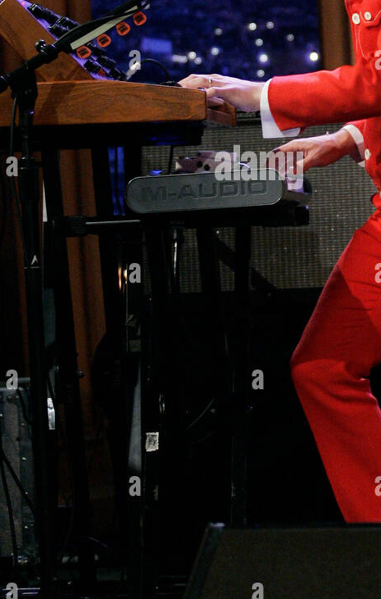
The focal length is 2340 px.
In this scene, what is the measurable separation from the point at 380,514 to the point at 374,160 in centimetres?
79

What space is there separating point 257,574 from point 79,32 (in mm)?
1798

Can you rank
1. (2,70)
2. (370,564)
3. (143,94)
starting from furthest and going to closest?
(2,70) → (143,94) → (370,564)

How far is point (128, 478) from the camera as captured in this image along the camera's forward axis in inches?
201

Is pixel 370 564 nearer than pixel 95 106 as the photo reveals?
Yes

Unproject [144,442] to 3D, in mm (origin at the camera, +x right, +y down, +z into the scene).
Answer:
(-100, 311, 5131)

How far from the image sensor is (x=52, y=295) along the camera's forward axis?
5265mm

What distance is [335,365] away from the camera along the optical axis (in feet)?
16.8

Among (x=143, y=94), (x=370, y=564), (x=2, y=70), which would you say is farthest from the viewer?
(x=2, y=70)

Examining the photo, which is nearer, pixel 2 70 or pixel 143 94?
pixel 143 94

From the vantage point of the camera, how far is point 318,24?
29.4 feet

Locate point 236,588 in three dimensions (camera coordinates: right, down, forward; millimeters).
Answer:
(62, 388, 3152)

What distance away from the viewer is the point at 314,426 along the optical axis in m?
5.21

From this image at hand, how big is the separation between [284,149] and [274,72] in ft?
13.3

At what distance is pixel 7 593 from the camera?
5650 mm

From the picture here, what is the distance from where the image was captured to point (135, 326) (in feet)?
17.0

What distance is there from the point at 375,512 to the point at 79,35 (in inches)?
48.4

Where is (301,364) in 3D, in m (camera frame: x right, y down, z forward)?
(0.25, 0.14, 5.18)

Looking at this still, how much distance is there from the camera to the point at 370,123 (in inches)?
206

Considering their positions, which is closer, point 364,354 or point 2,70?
point 364,354

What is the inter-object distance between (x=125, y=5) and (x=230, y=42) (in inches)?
181

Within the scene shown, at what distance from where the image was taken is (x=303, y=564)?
10.3ft

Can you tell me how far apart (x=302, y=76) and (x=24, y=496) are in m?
1.95
